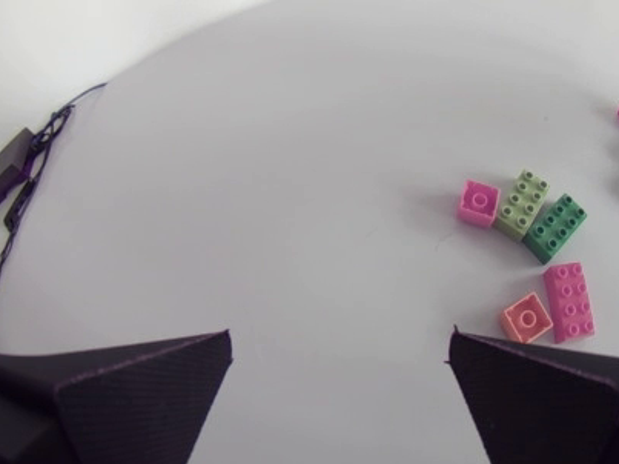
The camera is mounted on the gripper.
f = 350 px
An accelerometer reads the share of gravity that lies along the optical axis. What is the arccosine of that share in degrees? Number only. 30
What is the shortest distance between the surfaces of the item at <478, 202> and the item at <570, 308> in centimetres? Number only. 6.1
